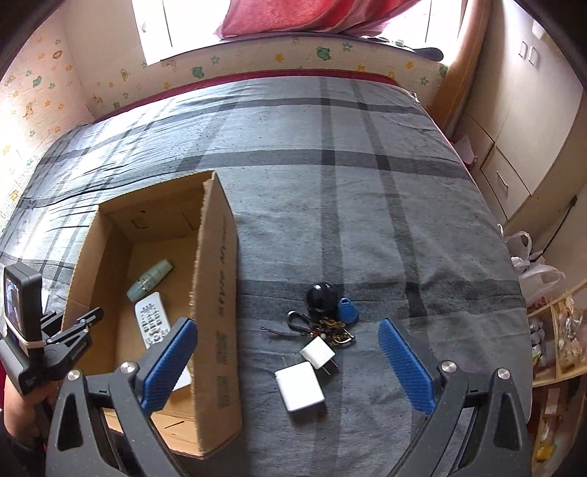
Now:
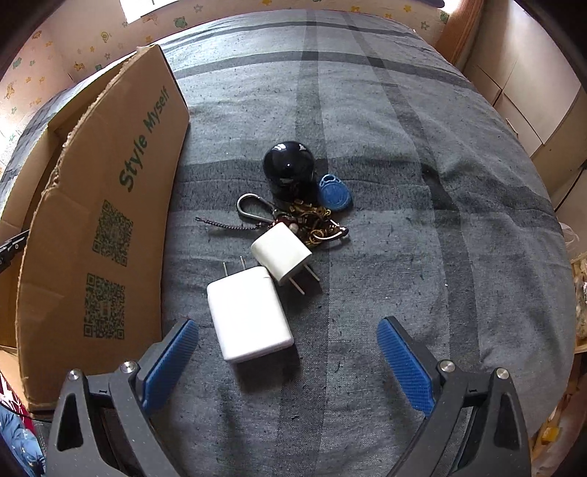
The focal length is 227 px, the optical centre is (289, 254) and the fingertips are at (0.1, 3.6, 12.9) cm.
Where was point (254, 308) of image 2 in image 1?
[304, 384]
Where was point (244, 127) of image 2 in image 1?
[285, 251]
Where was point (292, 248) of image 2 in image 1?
[324, 352]
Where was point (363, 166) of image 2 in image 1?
[367, 290]
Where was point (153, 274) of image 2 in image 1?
[234, 362]
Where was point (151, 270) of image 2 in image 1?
[234, 361]
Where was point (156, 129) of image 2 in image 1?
[226, 258]
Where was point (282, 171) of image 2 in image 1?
[317, 303]
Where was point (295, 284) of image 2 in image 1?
[325, 369]
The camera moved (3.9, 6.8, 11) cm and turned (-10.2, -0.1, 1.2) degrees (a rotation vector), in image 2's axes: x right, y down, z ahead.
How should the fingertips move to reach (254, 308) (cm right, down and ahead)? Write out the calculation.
In image 1: (304, 384)
Lens distortion: too large to triangulate
Depth by eye: about 12.4 cm
Right of the camera = (x - centre x) * depth / focal length = (254 - 289) * 12.4 / 227 = -1.9 cm
Down from the camera = (y - centre y) * depth / focal length = (308 - 254) * 12.4 / 227 = 2.9 cm
From the fingertips = (right, down, depth) - fingertips = (-1.9, 2.9, 12.4) - (0.1, 3.6, 12.9) = (-2.0, -0.7, -0.5) cm
Between the fingers? maybe
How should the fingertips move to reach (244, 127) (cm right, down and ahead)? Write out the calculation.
In image 1: (285, 251)
Lens distortion: too large to triangulate
Depth by eye: about 20.3 cm
Right of the camera: about -4.6 cm
Down from the camera: about -13.0 cm
From the fingertips = (right, down, depth) - fingertips = (-4.6, -13.0, 20.3) - (0.1, 3.6, 12.9) = (-4.7, -16.6, 7.4) cm
Between the fingers? no
